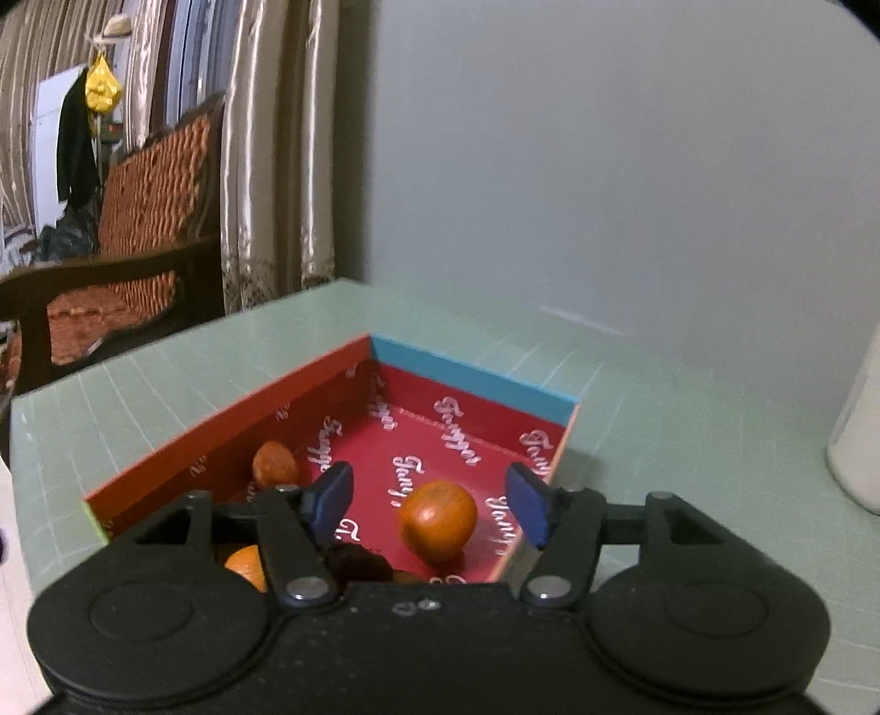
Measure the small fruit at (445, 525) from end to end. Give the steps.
True size ≈ 3.7 cm
Edge pixels: (406, 496), (467, 542)
Size in pixels = sqrt((467 - 406)^2 + (542 - 496)^2) = 76 px
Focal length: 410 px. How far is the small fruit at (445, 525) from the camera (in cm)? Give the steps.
Distance = focal length * true size / size in pixels = 410 * 3.7 / 76 = 20.0 cm
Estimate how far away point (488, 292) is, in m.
0.560
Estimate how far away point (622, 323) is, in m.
0.453
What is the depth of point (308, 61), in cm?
50.0
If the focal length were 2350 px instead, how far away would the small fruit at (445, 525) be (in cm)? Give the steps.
Distance = focal length * true size / size in pixels = 2350 * 3.7 / 76 = 114.4 cm
